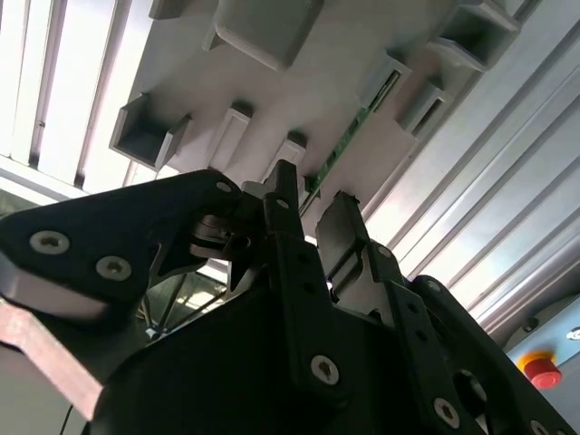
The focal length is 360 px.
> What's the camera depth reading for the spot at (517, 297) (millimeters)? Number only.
363
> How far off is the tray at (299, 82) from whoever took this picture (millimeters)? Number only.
258
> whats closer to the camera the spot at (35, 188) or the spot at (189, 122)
spot at (189, 122)
